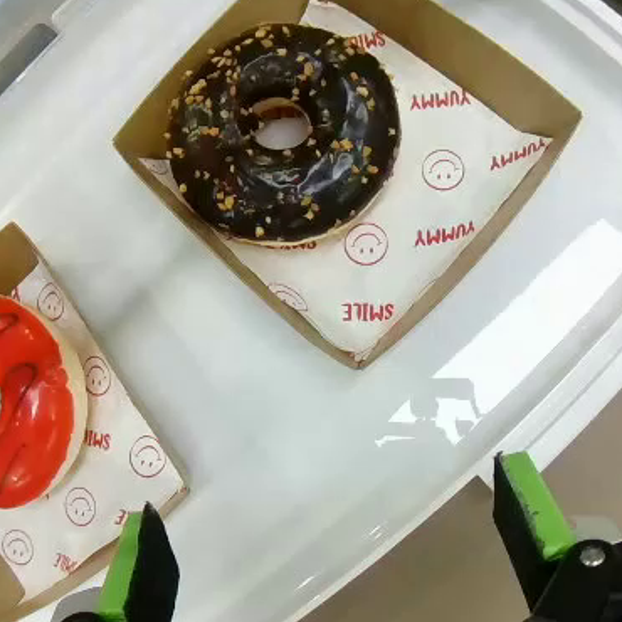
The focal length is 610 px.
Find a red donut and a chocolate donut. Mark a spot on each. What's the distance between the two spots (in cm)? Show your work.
Red donut: at (4, 461), depth: about 23.9 cm
Chocolate donut: at (261, 194), depth: about 22.5 cm
Offset in the image plane: about 15.5 cm
Depth offset = 23.9 - 22.5 = 1.4 cm
Total distance = sqrt(offset in the image plane^2 + depth offset^2) = sqrt(15.5^2 + 1.4^2) = 15.6 cm
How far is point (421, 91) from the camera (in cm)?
24.6
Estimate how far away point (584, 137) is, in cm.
22.7
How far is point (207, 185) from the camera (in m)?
0.227
